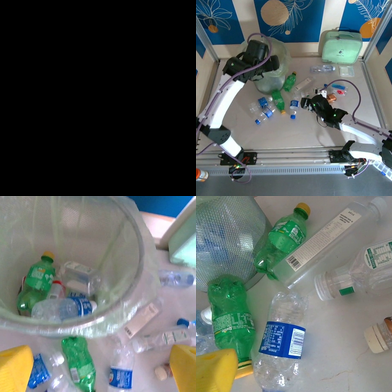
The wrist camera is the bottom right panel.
**Question:** How long is the green bottle near 230,315 in reality in cm? No need to be exact.
**Answer:** 15

